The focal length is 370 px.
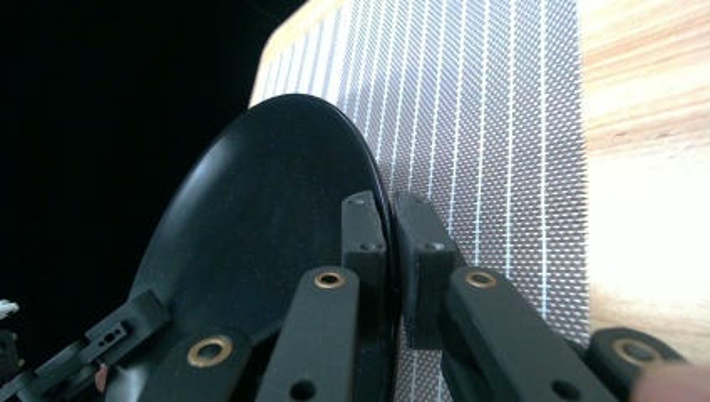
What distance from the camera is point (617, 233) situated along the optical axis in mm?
109

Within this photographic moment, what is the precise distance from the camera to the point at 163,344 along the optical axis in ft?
0.673

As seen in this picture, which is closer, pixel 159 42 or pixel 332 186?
pixel 332 186

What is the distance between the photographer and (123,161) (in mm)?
727

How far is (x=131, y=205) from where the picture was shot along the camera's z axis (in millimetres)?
746

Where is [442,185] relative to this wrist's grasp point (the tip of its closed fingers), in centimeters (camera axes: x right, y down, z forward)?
(3.1, -1.4, 5.1)

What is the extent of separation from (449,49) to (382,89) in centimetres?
4.7

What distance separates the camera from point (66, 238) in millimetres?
679

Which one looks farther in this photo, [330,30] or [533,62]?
[330,30]

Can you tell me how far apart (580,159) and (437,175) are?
59 millimetres

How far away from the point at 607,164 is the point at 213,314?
187 millimetres

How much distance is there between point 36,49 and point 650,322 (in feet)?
2.834

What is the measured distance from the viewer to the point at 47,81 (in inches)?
24.99

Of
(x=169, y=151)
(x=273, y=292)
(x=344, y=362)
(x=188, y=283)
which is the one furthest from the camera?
(x=169, y=151)

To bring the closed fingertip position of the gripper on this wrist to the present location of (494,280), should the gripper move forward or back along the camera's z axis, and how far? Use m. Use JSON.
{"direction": "back", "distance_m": 0.044}

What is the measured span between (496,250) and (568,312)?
3.1 cm

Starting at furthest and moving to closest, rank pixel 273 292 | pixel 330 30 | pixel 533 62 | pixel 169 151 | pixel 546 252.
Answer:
1. pixel 169 151
2. pixel 330 30
3. pixel 273 292
4. pixel 533 62
5. pixel 546 252

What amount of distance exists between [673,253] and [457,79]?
0.111m

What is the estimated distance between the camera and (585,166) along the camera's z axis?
0.395ft

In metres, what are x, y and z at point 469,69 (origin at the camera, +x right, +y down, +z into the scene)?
(0.054, -0.061, 0.170)

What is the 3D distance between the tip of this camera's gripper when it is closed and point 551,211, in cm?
6.0

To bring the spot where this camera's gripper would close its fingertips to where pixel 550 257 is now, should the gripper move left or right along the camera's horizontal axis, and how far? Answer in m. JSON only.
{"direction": "right", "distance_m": 0.057}

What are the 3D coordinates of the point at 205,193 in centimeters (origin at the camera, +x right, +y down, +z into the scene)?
(-9.2, -0.4, 22.4)

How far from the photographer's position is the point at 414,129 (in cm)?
18.7

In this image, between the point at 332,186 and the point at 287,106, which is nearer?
the point at 332,186

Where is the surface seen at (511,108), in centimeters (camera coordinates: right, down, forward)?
(6.4, -3.8, 14.7)

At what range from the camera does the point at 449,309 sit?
0.070 m
